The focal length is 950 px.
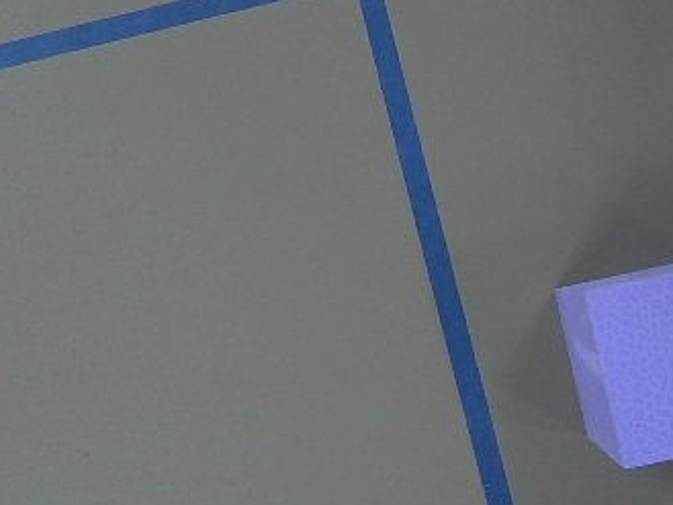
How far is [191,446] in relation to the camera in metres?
0.390

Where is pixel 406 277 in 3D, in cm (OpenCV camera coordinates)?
(2.8, 1.0, 38.4)

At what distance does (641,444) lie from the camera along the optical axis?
31.3 cm

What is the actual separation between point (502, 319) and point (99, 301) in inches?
6.41

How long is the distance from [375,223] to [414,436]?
0.087 meters

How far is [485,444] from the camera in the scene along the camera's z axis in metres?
0.382

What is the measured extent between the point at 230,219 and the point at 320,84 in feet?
0.217

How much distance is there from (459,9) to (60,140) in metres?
0.171

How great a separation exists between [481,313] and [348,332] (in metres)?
0.054

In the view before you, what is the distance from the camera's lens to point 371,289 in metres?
0.385

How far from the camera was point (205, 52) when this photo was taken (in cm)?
38.9

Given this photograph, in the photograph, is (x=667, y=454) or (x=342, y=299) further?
(x=342, y=299)

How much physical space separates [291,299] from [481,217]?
0.275 feet

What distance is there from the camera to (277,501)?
38.7cm

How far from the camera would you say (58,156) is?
393mm

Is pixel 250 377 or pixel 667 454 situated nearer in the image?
pixel 667 454

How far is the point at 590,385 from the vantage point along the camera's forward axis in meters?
0.350

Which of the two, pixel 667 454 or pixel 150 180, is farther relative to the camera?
pixel 150 180

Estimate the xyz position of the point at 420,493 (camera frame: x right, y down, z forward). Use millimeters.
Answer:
(34, 97, 384)

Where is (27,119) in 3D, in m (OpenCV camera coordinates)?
(-0.125, -0.054, 0.394)

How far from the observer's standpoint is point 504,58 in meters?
0.381
